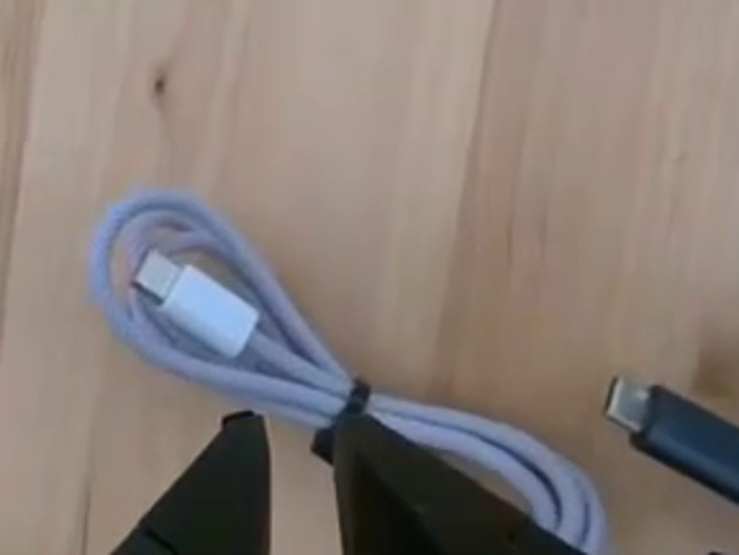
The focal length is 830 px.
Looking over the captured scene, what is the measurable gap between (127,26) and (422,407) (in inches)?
3.56

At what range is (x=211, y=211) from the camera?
5.61 inches

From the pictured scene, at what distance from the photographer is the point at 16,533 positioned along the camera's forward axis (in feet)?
0.509

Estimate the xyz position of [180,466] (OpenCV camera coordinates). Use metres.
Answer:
(-0.036, 0.036, 0.152)

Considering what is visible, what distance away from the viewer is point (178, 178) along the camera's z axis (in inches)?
6.04

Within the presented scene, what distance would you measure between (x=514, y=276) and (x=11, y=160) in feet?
0.325

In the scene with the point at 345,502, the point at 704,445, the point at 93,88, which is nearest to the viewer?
the point at 345,502

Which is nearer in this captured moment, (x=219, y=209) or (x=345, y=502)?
(x=345, y=502)

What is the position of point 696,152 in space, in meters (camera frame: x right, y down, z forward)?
(0.052, -0.020, 0.146)

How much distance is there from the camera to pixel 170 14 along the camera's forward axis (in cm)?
15.4

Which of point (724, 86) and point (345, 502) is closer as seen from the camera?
point (345, 502)

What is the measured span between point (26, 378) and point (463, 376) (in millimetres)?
85

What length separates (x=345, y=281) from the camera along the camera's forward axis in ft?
0.494

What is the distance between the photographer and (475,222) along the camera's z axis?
0.488ft

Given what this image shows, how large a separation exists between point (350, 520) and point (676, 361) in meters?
0.074

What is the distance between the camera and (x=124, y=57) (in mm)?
155

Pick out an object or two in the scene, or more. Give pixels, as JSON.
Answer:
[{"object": "white-grey USB-C cable", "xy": [286, 368]}]

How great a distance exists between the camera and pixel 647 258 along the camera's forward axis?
14.6 centimetres
